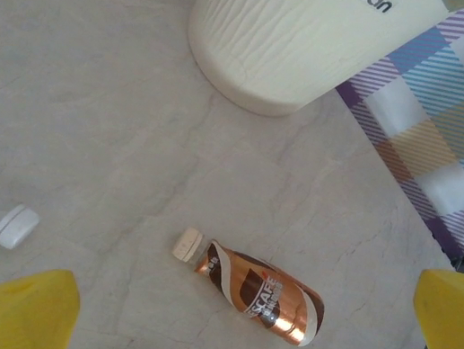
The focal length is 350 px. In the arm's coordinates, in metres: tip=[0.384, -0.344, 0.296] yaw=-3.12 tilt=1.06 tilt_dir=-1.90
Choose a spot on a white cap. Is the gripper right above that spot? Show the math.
White cap: at (11, 226)
Going straight down, the gripper lands at: (80, 329)
Error right in the picture ≈ -0.070 m
Error up in the picture ≈ 0.067 m
Picture right, in the arm's axes = (cos(yaw), sin(yaw)) = (cos(-3.12), sin(-3.12)) = (-1.000, -0.022)
Picture up, in the arm's axes = (-sin(yaw), cos(yaw)) = (0.022, -1.000)
Move = error right · picture right + error up · picture up = -0.070 · (-1.000, -0.022) + 0.067 · (0.022, -1.000) = (0.071, -0.065) m
Goal = tip + move = (0.384, -0.344) + (0.071, -0.065) = (0.455, -0.409) m
Length of the move = √(0.071² + (-0.065)²) = 0.096 m
Lined up (within 0.02 m)? 0.096 ≥ 0.02, so no
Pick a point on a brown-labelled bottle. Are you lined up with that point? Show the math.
Brown-labelled bottle: at (258, 290)
Going straight down, the gripper lands at: (80, 329)
Error right in the picture ≈ 0.144 m
Error up in the picture ≈ 0.036 m
Picture right, in the arm's axes = (cos(yaw), sin(yaw)) = (cos(-3.12), sin(-3.12)) = (-1.000, -0.022)
Picture up, in the arm's axes = (-sin(yaw), cos(yaw)) = (0.022, -1.000)
Move = error right · picture right + error up · picture up = 0.144 · (-1.000, -0.022) + 0.036 · (0.022, -1.000) = (-0.143, -0.039) m
Goal = tip + move = (0.384, -0.344) + (-0.143, -0.039) = (0.241, -0.383) m
Length of the move = √((-0.143)² + (-0.039)²) = 0.148 m
Lined up (within 0.02 m)? 0.148 ≥ 0.02, so no
